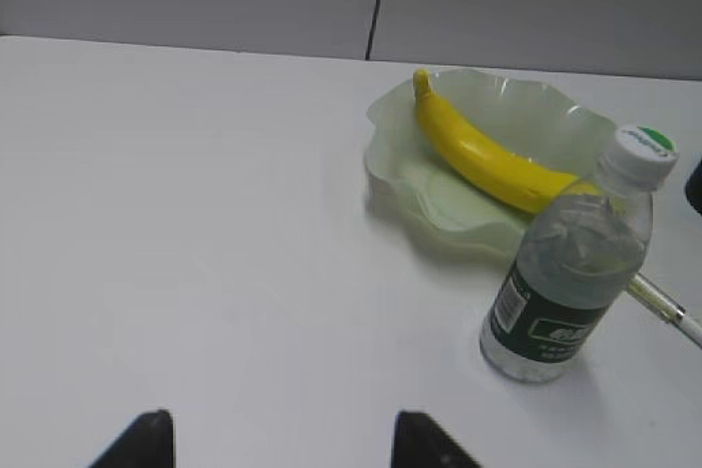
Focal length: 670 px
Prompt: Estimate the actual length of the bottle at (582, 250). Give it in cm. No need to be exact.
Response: 17 centimeters.

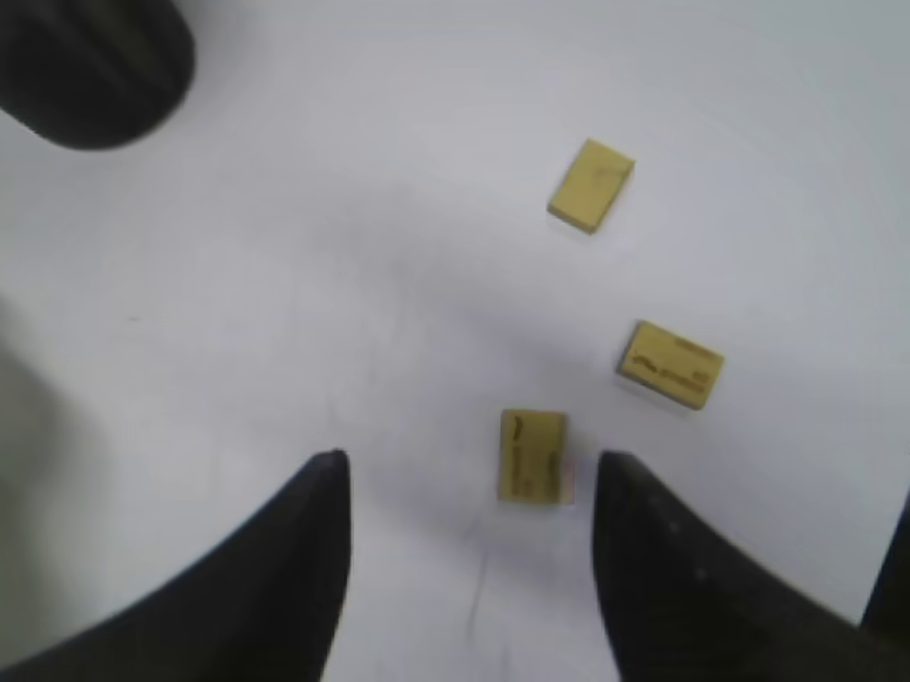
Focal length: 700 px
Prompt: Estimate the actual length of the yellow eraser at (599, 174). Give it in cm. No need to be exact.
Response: 3 centimeters.

